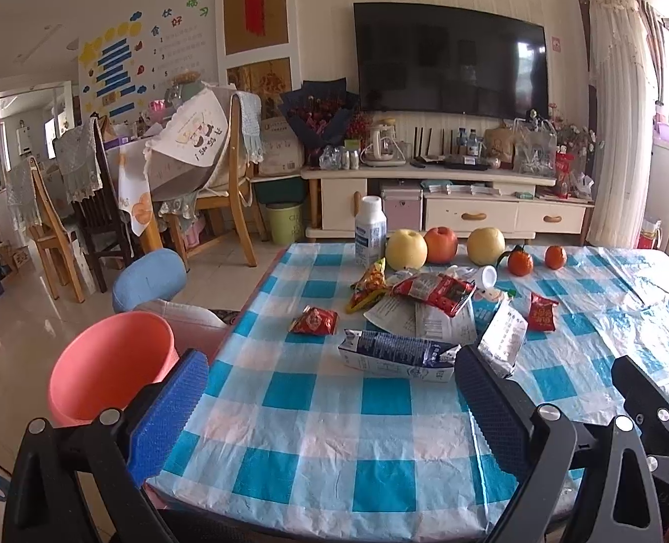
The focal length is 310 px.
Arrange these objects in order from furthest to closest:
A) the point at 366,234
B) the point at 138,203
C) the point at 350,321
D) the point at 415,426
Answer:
the point at 138,203 > the point at 366,234 > the point at 350,321 > the point at 415,426

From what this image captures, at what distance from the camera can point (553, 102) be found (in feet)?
4.58

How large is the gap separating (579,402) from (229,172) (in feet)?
5.03

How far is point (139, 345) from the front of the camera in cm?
40.3

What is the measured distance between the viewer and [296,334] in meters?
0.44

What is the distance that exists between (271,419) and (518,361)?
0.32 m

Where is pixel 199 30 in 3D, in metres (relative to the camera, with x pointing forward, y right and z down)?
(1.423, -0.910, -1.617)

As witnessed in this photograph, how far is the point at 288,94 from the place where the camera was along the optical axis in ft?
4.96

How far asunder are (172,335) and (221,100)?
122.2 centimetres

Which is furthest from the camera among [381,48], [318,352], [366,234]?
[381,48]

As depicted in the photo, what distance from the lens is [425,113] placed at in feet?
5.28

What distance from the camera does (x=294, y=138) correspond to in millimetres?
1621

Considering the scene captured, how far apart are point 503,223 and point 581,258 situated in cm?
107.0

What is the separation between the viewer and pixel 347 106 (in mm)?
1509

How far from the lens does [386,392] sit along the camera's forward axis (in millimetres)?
336

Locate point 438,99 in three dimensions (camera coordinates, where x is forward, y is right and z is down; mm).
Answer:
(1520, 611, -1006)

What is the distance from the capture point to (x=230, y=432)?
0.943 ft

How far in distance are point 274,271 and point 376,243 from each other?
0.680 feet

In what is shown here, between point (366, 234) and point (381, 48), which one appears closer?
point (366, 234)

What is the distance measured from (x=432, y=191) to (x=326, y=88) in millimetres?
845

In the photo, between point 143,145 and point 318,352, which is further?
point 143,145

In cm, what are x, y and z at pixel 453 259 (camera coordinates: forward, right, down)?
(61.1, 25.1, -2.4)
